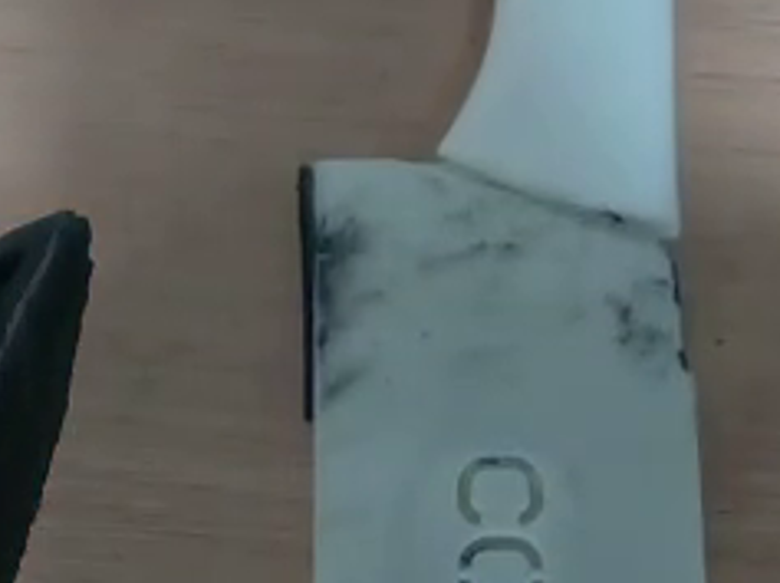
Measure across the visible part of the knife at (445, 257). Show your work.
Actual span ≈ 4.2 cm
Opposite edges: (308, 260), (673, 253)
Span in pixels = √((673 − 308)² + (260 − 253)²) = 365 px
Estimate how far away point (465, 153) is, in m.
0.127
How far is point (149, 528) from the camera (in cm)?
12.9
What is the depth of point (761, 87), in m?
0.145
